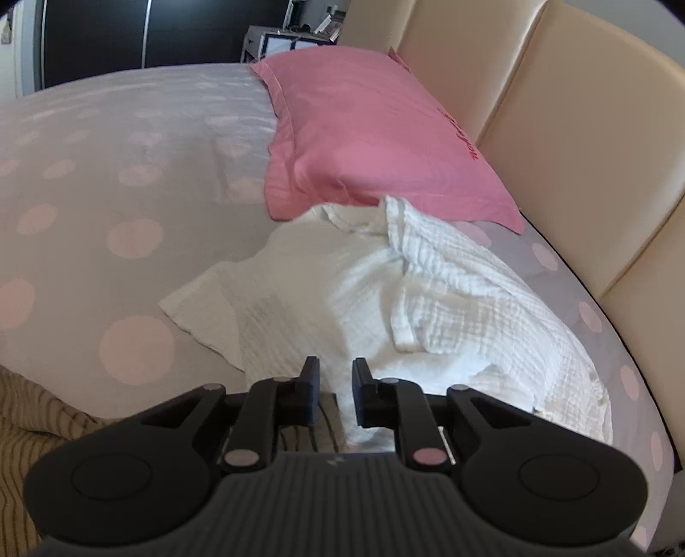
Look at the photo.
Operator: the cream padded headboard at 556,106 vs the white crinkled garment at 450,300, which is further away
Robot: The cream padded headboard.
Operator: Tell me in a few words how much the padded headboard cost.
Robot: Can't tell from the photo.
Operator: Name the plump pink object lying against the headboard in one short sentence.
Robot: It is a pillow in a pink pillowcase.
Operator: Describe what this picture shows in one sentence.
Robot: A black two-fingered gripper is held over a bed with a grey polka-dot sheet, a crumpled white cloth item, a pink pillow and a cream padded headboard.
